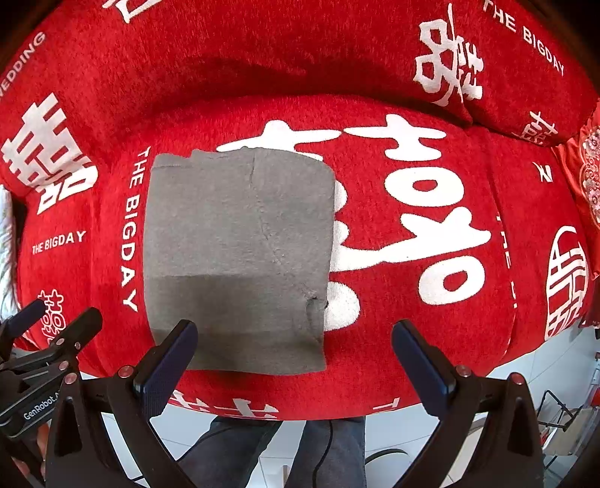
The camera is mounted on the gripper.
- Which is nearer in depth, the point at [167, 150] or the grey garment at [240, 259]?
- The grey garment at [240, 259]
